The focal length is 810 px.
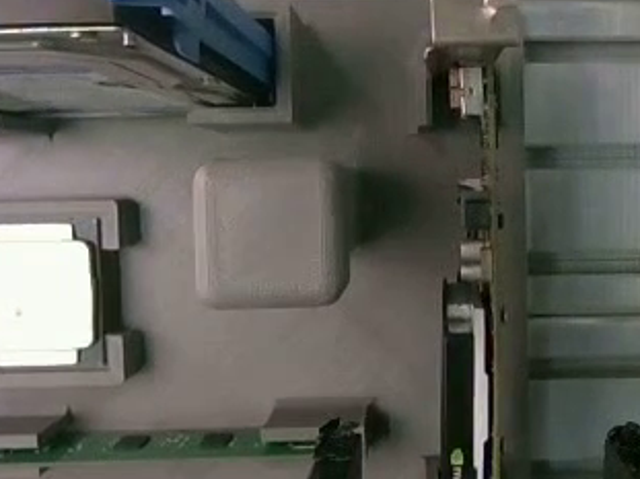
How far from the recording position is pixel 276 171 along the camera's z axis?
159mm

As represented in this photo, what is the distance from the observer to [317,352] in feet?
1.001

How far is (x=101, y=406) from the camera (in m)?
0.314

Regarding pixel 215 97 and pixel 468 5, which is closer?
pixel 468 5

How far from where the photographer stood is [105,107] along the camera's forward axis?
0.275 m

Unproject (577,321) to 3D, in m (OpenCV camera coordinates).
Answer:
(0.097, 0.031, 0.297)

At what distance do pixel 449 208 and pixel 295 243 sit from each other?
0.146 m

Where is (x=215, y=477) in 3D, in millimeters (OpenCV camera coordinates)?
(-37, 87, 310)

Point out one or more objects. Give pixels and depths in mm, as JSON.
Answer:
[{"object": "gpu", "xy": [466, 426], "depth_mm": 223}]

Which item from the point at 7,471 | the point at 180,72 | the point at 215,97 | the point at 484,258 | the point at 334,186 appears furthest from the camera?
the point at 7,471

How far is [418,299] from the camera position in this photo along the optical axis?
299 millimetres

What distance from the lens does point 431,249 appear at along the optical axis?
0.297 m

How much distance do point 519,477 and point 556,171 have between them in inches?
4.55

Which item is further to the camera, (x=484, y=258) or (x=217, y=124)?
(x=217, y=124)

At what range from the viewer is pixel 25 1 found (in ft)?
0.499

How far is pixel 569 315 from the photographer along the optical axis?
297 millimetres

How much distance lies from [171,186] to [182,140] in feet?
0.055

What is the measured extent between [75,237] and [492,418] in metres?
0.160
